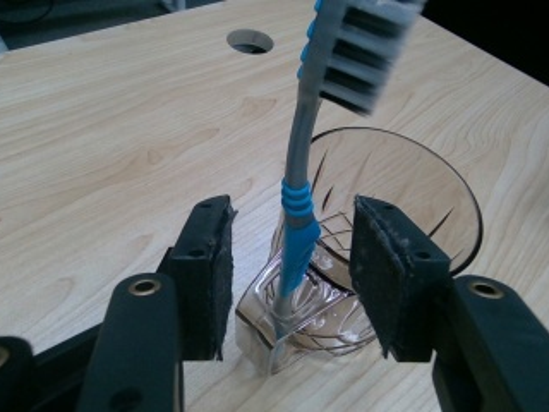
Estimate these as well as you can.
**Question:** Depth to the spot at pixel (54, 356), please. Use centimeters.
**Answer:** 6.0 centimeters.

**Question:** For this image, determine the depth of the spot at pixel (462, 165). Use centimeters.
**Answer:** 32.3 centimeters.

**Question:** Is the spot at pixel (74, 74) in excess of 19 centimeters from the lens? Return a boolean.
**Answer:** True

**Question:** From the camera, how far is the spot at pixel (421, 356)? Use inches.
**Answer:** 3.1 inches.

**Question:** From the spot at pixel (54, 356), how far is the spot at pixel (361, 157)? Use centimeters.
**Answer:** 15.2 centimeters.

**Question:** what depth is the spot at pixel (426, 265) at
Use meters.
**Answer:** 0.073 meters.

